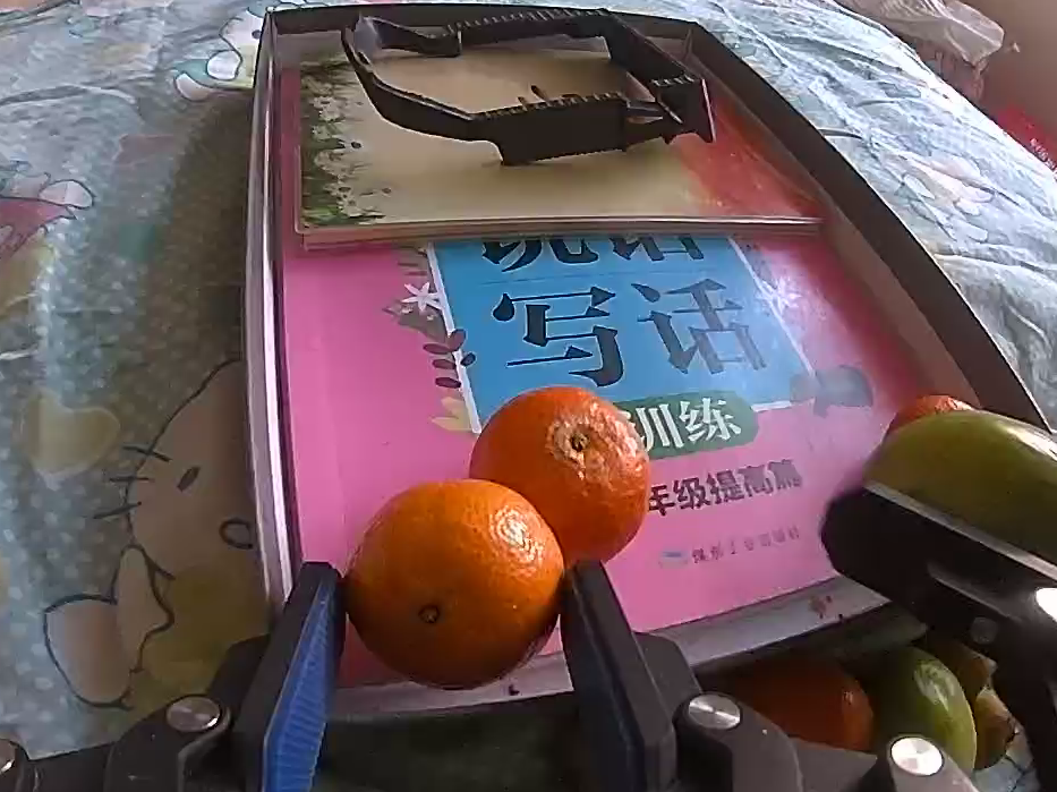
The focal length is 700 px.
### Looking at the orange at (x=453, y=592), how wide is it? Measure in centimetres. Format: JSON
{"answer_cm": 3.8}

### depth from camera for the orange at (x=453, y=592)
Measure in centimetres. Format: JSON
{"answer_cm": 10.9}

